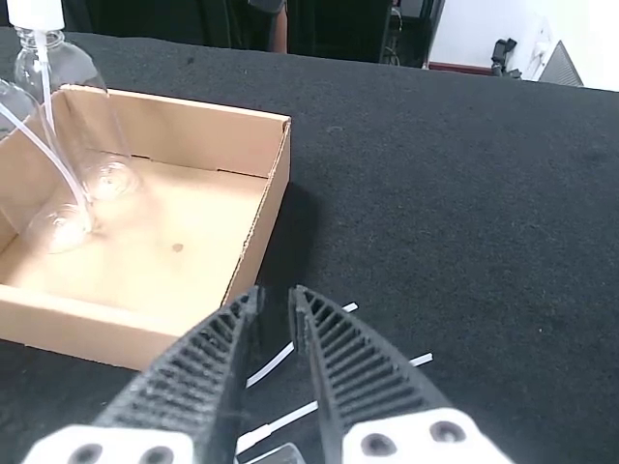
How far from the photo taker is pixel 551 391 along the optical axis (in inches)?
10.02

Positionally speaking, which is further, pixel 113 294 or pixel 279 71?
pixel 279 71

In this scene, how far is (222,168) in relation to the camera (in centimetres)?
35.5

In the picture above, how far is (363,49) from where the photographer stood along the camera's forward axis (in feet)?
5.051

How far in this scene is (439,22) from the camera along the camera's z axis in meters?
1.640

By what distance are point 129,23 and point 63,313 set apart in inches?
32.54

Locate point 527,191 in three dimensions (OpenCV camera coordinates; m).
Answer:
(0.185, -0.029, 0.363)

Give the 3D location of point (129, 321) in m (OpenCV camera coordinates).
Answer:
(-0.081, 0.044, 0.207)

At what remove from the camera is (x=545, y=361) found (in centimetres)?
26.6

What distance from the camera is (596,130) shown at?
420 mm

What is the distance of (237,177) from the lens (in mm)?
355

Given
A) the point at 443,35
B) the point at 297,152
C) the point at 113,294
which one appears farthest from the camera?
the point at 443,35

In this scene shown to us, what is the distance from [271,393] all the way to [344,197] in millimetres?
167

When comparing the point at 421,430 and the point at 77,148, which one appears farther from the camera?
the point at 77,148

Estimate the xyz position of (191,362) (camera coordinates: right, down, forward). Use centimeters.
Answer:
(-2.5, 3.0, 9.9)

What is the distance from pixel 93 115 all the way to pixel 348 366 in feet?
0.868

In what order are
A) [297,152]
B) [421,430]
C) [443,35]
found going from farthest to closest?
[443,35] → [297,152] → [421,430]

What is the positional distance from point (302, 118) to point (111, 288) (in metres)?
0.232

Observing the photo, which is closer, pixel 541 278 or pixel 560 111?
pixel 541 278

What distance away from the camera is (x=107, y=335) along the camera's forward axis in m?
0.221

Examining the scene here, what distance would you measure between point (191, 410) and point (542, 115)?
45.5 centimetres

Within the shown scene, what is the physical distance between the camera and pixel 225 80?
0.460m

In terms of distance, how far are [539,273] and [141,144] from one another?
31.6 cm
